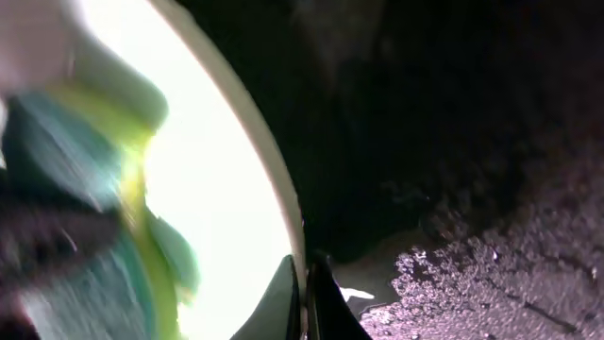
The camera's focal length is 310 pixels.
Operator: camera to pixel x=205, y=292 distance pls
Answer in inches.
Robot: 5.1 inches or so.
Operator: How far is pixel x=319, y=212 from me, looking through this camera? Answer in inches.
Robot: Close to 3.7 inches.
Operator: camera to pixel x=179, y=30 distance pls
Answer in inches.
Robot: Estimated at 3.3 inches.
